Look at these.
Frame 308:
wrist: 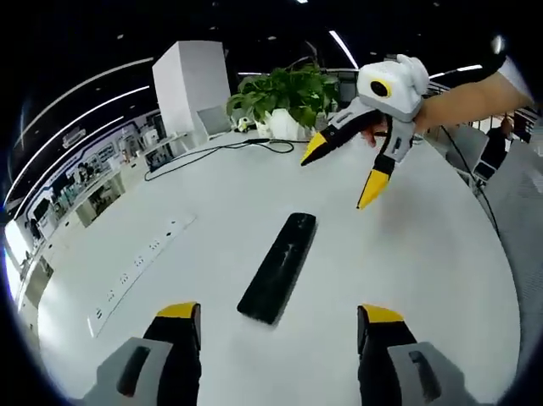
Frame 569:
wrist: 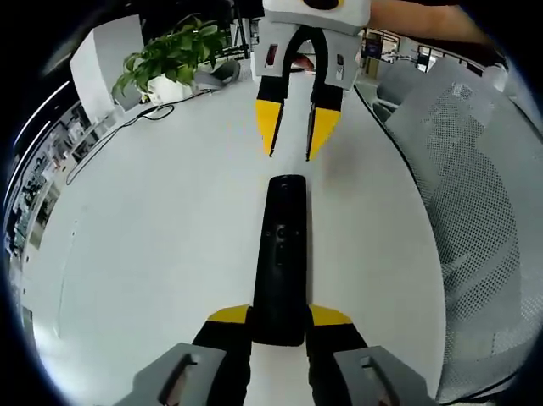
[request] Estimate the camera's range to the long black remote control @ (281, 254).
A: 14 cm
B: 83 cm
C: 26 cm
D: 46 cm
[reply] A
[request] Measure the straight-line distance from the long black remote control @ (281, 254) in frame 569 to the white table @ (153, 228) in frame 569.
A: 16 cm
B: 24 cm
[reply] A
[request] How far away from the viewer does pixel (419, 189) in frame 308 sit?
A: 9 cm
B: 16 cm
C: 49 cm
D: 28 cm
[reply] D
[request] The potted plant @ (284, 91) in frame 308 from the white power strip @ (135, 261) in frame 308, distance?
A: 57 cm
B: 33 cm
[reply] A
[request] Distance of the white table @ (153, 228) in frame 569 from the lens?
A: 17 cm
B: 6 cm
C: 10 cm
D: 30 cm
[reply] A
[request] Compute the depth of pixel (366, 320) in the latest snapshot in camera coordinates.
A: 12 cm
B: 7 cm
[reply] A
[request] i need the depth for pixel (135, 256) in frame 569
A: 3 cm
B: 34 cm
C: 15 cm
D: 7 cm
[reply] C
